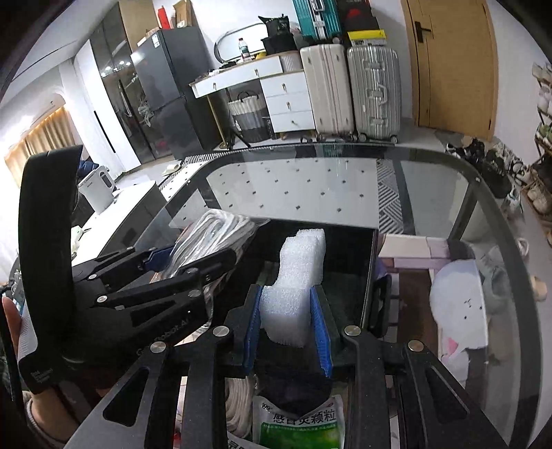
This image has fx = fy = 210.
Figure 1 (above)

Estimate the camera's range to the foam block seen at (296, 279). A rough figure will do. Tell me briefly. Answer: Maybe 123 mm.
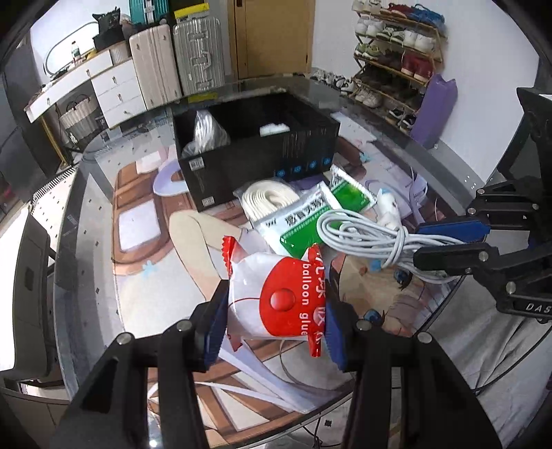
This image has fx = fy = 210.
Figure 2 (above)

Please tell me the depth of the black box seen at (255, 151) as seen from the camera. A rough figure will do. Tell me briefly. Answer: About 194 mm from the camera.
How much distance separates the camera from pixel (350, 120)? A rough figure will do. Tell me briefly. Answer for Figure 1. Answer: 1315 mm from the camera.
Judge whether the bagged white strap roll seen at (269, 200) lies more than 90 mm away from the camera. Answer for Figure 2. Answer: yes
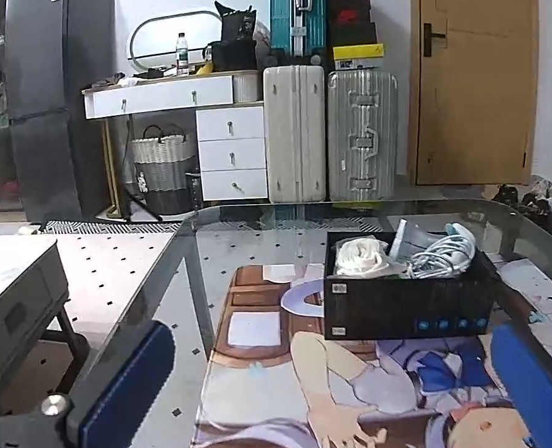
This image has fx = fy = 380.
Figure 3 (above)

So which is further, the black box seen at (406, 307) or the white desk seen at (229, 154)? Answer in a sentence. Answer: The farther one is the white desk.
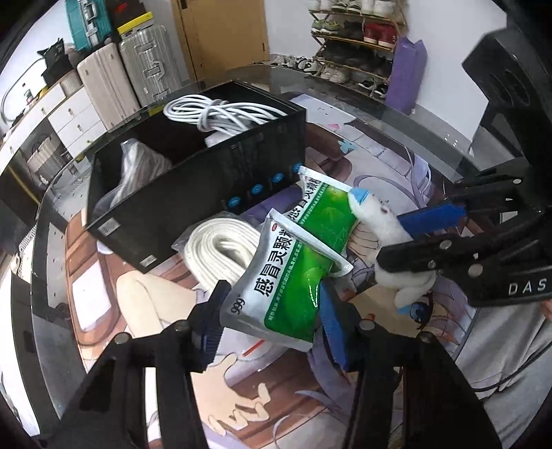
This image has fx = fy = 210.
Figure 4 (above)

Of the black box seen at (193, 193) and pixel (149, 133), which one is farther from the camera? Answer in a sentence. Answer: That would be pixel (149, 133).
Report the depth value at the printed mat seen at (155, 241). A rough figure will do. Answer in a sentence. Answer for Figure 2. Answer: I'd say 203 mm.
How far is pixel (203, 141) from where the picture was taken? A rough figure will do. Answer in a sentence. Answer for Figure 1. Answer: It's about 1798 mm away.
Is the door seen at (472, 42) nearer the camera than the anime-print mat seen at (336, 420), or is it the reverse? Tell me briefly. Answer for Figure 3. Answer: Going with the anime-print mat.
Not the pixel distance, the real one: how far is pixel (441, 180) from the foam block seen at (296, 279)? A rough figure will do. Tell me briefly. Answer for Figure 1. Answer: roughly 380 mm
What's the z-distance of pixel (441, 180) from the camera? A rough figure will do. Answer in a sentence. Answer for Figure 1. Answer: I'd estimate 321 mm.
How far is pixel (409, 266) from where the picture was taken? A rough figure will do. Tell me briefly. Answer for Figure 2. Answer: Roughly 123 mm.
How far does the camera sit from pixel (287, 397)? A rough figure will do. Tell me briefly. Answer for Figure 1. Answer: Somewhere near 148 mm.
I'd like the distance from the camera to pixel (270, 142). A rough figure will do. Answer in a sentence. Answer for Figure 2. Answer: That's 192 mm.
